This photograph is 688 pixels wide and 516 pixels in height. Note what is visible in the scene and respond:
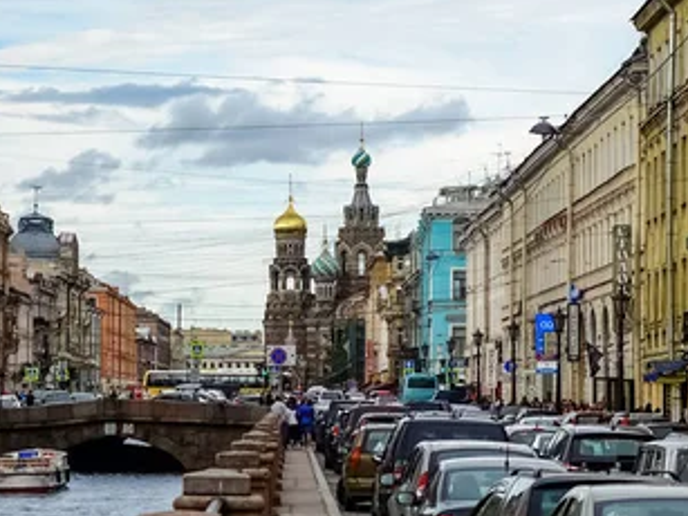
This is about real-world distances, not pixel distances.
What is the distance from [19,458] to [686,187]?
877 inches

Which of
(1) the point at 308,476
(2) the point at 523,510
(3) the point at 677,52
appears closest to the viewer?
(2) the point at 523,510

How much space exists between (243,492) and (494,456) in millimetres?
8314

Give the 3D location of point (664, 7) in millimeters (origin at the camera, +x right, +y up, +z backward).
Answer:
(9881, 7704, -70485)

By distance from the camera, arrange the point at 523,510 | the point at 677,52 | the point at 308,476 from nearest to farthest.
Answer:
the point at 523,510
the point at 308,476
the point at 677,52

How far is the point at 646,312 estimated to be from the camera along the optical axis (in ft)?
242

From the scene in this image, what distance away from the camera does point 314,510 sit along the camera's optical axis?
3858 cm

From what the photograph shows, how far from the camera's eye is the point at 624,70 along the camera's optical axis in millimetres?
78383

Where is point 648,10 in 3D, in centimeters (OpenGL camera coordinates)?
(983, 798, -7368)

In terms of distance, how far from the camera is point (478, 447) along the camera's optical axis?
25.2 m

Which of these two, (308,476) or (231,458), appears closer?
(231,458)

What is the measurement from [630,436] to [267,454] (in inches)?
199

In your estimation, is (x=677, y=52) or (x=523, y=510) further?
(x=677, y=52)

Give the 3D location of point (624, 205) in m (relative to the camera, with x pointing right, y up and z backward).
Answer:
(9.83, 1.84, -79.94)

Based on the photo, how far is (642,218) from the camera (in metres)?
75.0

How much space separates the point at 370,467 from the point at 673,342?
26.4 m

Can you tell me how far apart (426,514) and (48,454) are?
171 feet

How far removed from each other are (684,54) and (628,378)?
14.9 m

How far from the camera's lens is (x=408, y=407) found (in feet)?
192

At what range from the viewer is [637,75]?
252 feet

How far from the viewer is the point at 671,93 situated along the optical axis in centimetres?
6884

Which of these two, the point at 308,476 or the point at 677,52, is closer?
the point at 308,476

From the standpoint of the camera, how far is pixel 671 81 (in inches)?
2770
